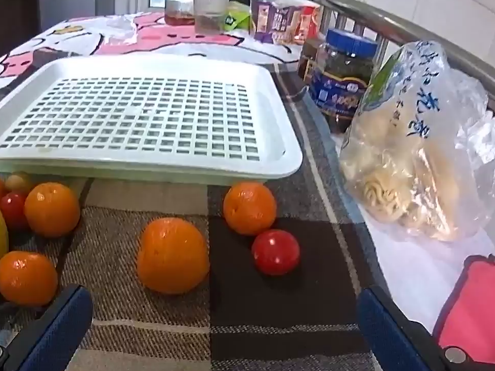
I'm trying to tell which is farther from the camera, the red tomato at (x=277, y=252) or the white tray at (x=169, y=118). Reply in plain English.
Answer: The white tray is further away.
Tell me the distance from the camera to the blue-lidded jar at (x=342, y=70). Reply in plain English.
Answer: It's roughly 31.8 cm from the lens.
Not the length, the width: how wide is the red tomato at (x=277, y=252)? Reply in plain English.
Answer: Approximately 3.0 cm.
